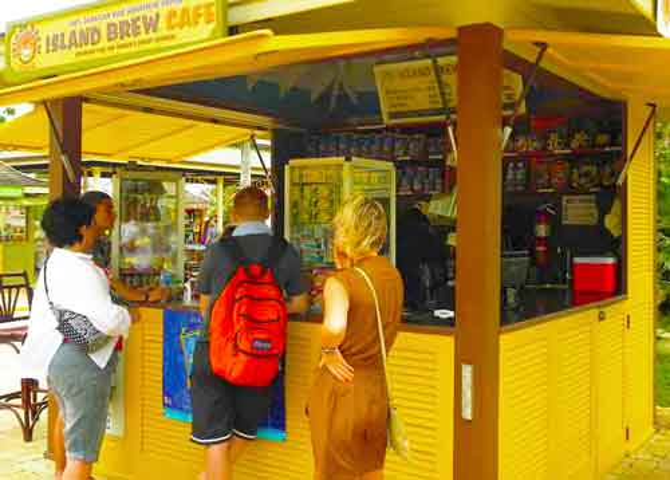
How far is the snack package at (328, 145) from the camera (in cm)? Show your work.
Endpoints: (328, 134), (328, 156)
Real size ≈ 19.8 cm
Size in the image = 156 − 134 = 22 px
Focal length ≈ 820 px
Depth = focal length × real size ÷ size in the image = 820 × 19.8 ÷ 22 = 738.0 cm
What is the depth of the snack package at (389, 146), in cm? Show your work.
Endpoints: (389, 135), (389, 159)
Real size ≈ 21.9 cm
Size in the image = 159 − 135 = 24 px
Depth = focal length × real size ÷ size in the image = 820 × 21.9 ÷ 24 = 748.2 cm
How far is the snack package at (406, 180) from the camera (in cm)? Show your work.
Endpoints: (405, 167), (405, 194)
Real size ≈ 23.2 cm
Size in the image = 194 − 167 = 27 px
Depth = focal length × real size ÷ size in the image = 820 × 23.2 ÷ 27 = 704.6 cm
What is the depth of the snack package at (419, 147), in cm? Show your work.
Endpoints: (417, 135), (417, 159)
Real size ≈ 21.6 cm
Size in the image = 159 − 135 = 24 px
Depth = focal length × real size ÷ size in the image = 820 × 21.6 ÷ 24 = 738.0 cm
